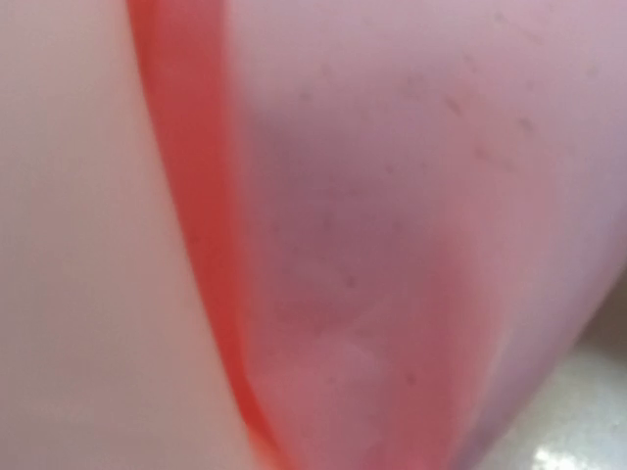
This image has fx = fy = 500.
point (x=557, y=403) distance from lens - 12cm
